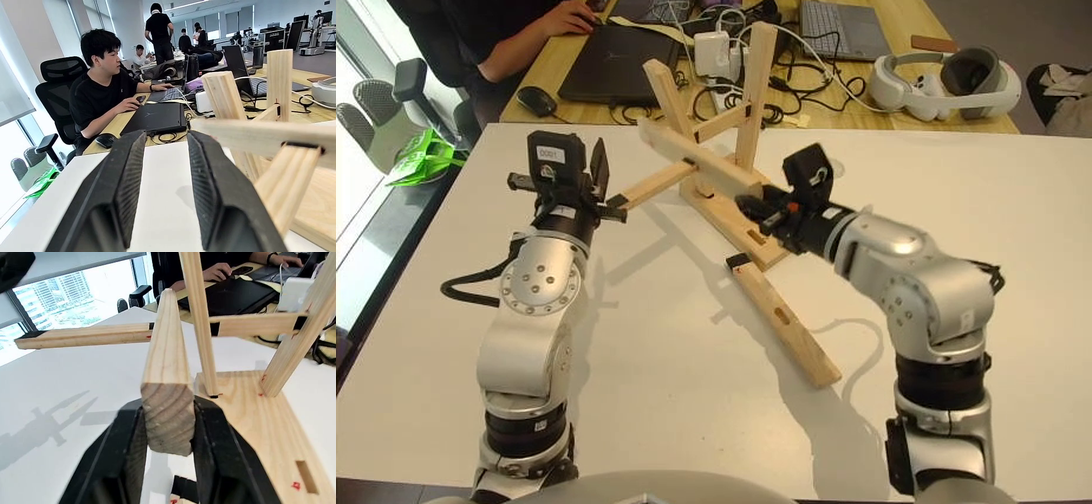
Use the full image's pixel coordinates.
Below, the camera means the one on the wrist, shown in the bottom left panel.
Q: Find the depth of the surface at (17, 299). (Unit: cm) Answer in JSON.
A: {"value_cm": 113.0}
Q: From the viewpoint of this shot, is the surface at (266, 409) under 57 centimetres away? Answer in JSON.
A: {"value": true}
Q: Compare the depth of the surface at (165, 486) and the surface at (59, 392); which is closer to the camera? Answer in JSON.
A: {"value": "surface at (165, 486)"}
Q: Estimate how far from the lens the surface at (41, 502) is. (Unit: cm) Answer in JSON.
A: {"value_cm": 20.8}
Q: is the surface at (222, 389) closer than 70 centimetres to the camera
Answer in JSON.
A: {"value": true}
